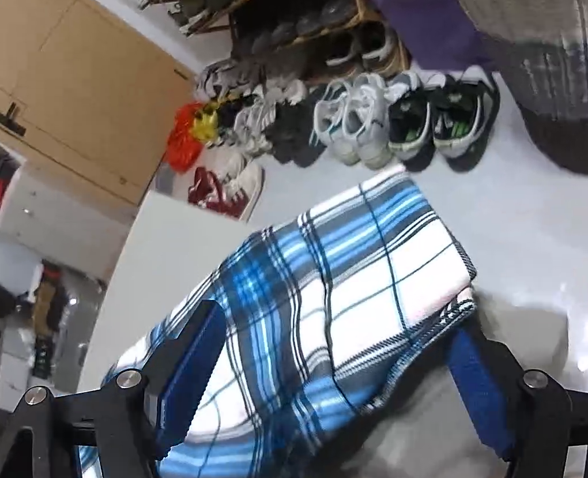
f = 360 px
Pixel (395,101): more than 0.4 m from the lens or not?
Yes
